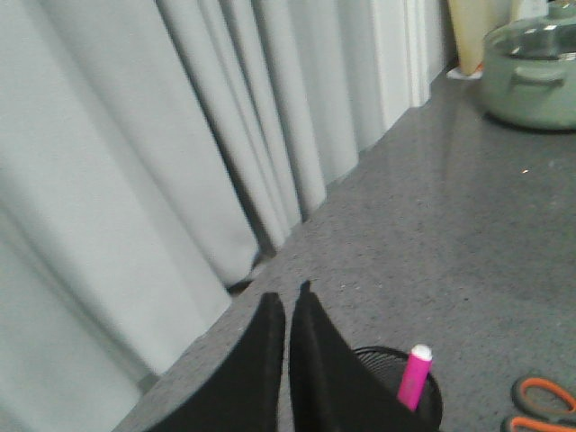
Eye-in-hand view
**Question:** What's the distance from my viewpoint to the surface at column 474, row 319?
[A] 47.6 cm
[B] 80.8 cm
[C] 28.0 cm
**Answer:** A

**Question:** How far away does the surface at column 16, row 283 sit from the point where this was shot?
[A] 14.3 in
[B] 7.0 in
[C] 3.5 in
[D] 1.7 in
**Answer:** A

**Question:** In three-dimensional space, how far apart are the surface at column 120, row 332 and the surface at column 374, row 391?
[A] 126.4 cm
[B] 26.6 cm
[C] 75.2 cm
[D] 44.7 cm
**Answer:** D

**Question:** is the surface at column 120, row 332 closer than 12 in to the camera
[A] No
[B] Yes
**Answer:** A

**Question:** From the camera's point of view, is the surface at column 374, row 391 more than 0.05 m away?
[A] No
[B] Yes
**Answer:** B

